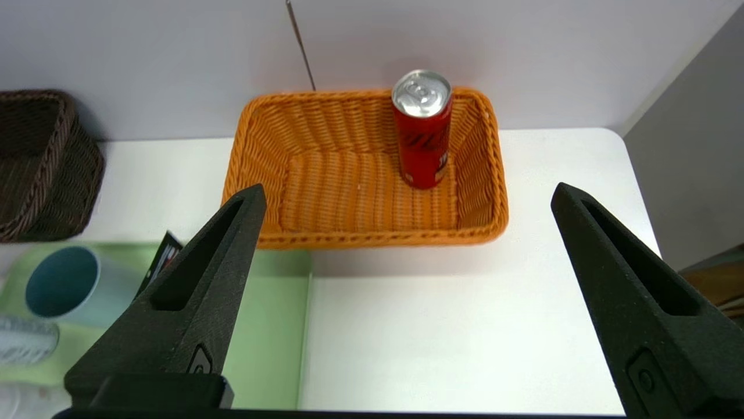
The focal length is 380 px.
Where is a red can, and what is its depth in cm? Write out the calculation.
Pixel: (423, 134)
Opposite edges: (397, 129), (450, 129)
Span in pixels = 450 − 397 = 53 px
Physical span ≈ 5.2 cm
Distance = focal length × physical span / span in pixels = 380 × 5.2 / 53 = 37.3 cm
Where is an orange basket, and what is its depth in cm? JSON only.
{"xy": [349, 185], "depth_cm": 48.8}
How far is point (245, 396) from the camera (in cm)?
39.4
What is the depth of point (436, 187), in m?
0.476
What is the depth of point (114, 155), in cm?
54.9
